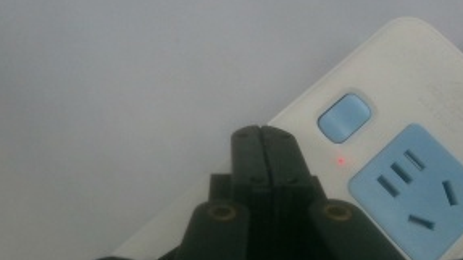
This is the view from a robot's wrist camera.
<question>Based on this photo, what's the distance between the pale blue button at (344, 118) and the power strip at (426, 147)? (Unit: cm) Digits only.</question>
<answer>2.8</answer>
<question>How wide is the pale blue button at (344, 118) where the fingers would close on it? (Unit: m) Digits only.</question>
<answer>0.011</answer>
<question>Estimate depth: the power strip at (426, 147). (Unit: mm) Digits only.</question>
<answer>114</answer>
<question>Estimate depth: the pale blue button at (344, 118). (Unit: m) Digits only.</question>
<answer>0.117</answer>
